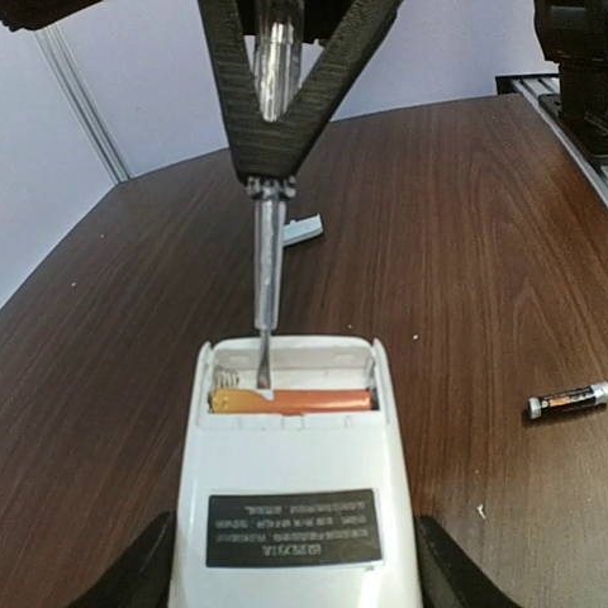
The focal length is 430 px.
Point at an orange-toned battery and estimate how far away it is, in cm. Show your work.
Location: (227, 399)
Opposite edges: (212, 401), (371, 403)
Size in pixels = sqrt((371 - 212)^2 + (403 - 401)^2) = 159 px
True size ≈ 4.2 cm
Depth = focal length * true size / size in pixels = 430 * 4.2 / 159 = 11.4 cm
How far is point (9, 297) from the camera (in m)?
0.534
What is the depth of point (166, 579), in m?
0.076
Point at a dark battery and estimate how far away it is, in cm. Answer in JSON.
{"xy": [593, 395], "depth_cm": 15.9}
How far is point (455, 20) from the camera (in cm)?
47.5
